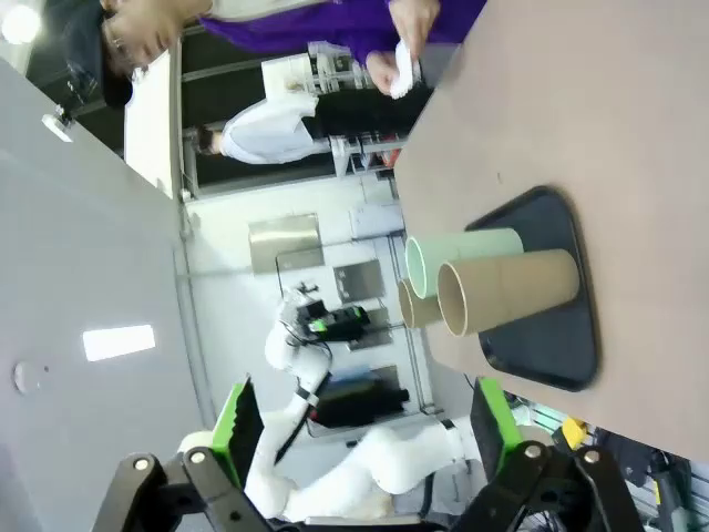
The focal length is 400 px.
- Would you mind estimating how wide the tan cup near 491,293 is (meters)?
- 0.071 meters
- Which of these two is further from the camera: the tray near 547,348, the tan cup near 491,293?
- the tray
